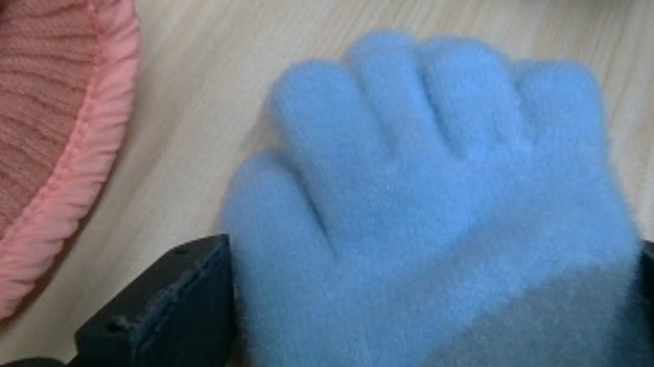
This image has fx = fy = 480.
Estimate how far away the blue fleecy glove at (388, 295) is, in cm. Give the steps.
True size ≈ 7.6 cm
Edges: (246, 328), (638, 238)
Size in the image = √((638 − 246)² + (328 − 238)²) = 402 px
Depth = focal length × true size ÷ size in the image = 480 × 7.6 ÷ 402 = 9.1 cm
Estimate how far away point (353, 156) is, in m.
0.091
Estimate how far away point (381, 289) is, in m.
0.083
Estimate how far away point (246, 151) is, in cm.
11.9
